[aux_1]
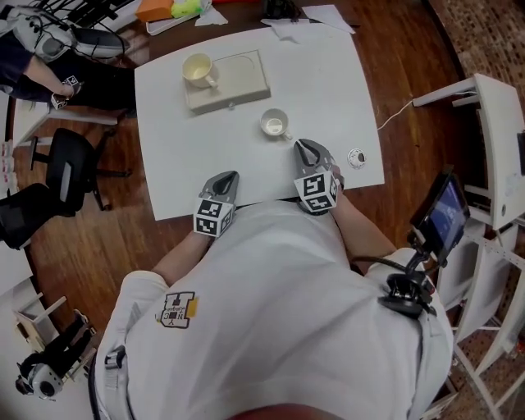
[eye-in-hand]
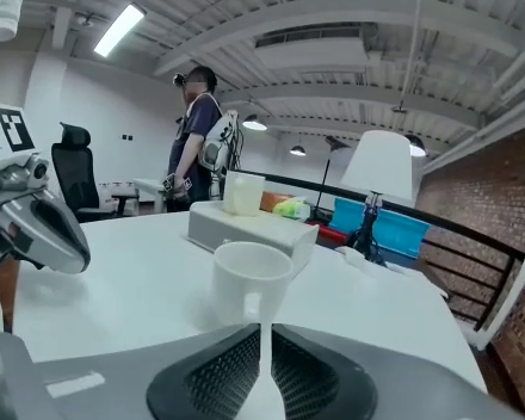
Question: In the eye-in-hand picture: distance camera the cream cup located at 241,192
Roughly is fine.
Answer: 366 millimeters

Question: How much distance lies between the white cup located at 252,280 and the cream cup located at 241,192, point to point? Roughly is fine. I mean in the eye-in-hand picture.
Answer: 251 millimeters

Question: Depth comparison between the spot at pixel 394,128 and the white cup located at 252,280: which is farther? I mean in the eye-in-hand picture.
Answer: The spot at pixel 394,128

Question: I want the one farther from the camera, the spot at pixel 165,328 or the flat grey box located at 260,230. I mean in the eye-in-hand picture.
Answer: The flat grey box located at 260,230

